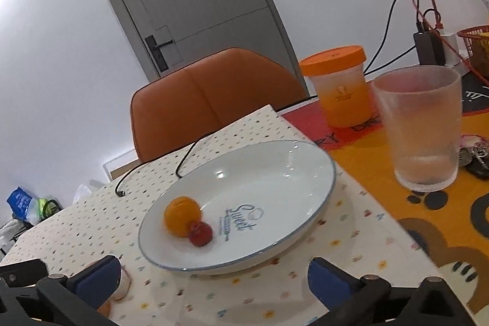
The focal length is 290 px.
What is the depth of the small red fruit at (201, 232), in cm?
27.8
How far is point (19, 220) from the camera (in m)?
1.776
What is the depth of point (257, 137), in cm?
49.1
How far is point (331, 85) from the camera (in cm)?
36.1
